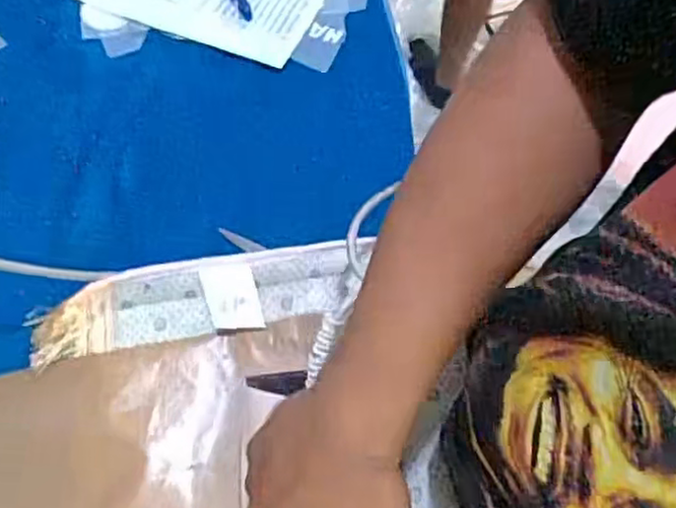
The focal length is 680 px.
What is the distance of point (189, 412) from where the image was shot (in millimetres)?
533

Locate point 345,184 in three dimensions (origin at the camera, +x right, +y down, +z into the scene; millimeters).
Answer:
(8, -81, 779)

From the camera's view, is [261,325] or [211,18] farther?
[211,18]

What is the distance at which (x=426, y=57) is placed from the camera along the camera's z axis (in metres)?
1.786

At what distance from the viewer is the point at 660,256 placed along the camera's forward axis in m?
0.254

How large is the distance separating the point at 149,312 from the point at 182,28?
1.112 feet

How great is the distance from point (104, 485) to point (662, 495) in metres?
0.439

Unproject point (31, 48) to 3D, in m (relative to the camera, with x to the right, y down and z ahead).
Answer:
(-0.334, -0.223, 0.723)

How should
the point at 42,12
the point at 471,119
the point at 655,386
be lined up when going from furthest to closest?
the point at 42,12 > the point at 471,119 > the point at 655,386

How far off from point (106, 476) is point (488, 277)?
14.67 inches

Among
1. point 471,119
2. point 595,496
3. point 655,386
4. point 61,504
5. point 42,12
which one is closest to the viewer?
point 655,386

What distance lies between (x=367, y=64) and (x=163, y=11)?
233 millimetres

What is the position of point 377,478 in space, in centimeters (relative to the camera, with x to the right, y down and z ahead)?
(2.0, 11.5, 35.6)

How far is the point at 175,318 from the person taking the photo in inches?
22.06

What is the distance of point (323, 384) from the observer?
0.366 meters

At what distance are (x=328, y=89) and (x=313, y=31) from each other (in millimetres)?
67

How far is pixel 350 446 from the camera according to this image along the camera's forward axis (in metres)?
0.358

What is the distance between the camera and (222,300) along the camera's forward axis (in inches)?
22.23

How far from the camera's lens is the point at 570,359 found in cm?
31.0

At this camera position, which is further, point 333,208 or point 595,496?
point 333,208

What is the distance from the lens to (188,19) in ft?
2.403

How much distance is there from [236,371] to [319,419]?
199mm

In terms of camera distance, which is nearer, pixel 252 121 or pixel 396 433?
pixel 396 433
